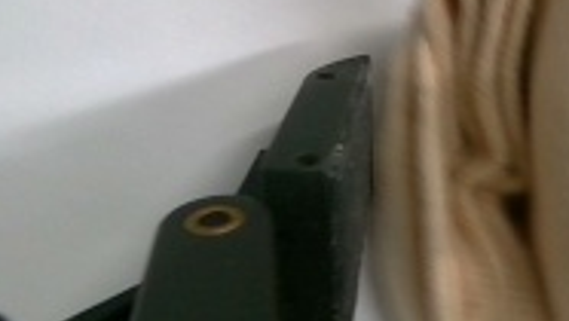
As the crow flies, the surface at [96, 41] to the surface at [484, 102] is 5.6 cm.
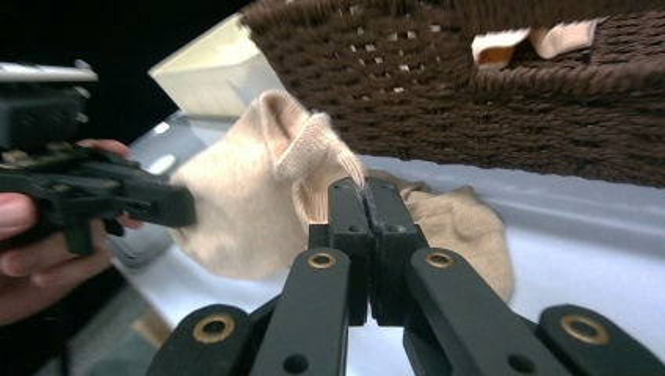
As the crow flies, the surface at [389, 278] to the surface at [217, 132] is 39.7 cm.
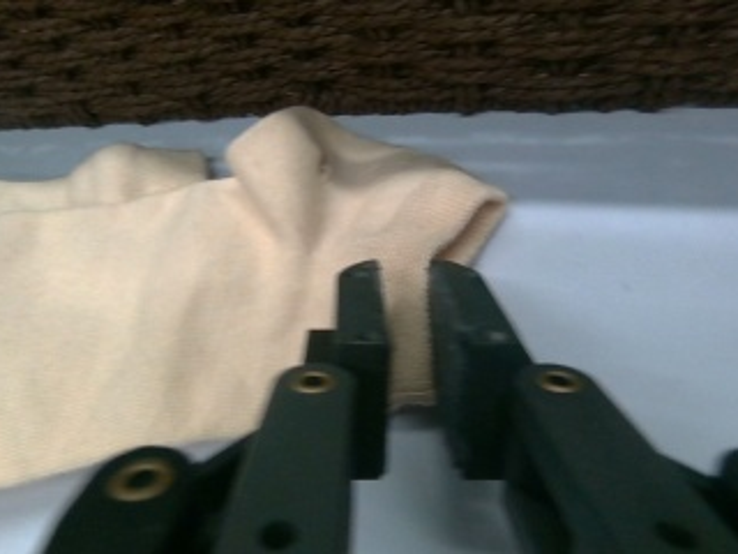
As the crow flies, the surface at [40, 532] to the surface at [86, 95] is 15.8 cm.
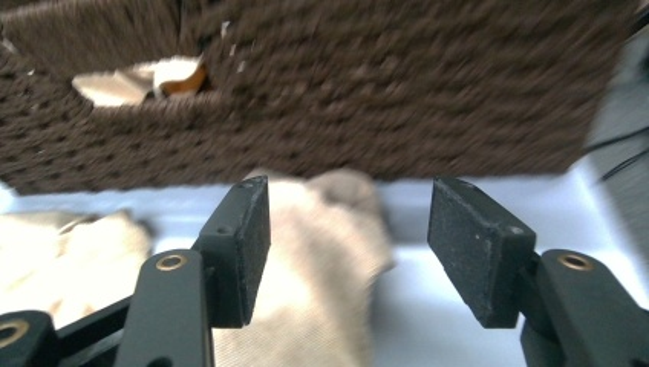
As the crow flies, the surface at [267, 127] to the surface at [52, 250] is 15.2 cm.
